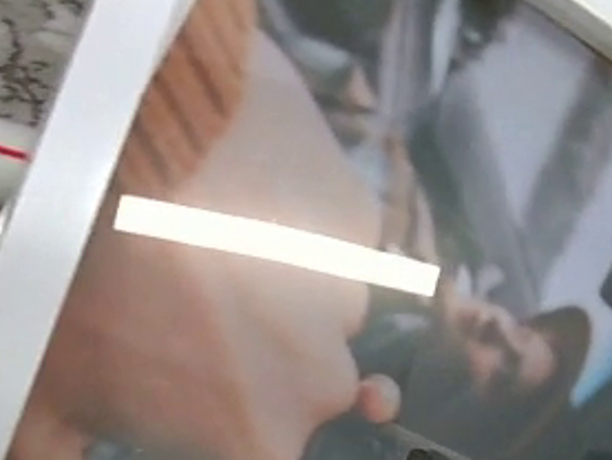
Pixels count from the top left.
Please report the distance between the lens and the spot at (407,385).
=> 29 cm
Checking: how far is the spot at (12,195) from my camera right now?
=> 22 cm
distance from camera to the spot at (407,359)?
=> 29 cm
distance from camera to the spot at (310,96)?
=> 28 cm
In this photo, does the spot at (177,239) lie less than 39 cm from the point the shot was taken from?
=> Yes
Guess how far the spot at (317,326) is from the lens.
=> 28 cm
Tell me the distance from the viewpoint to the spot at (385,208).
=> 29 cm
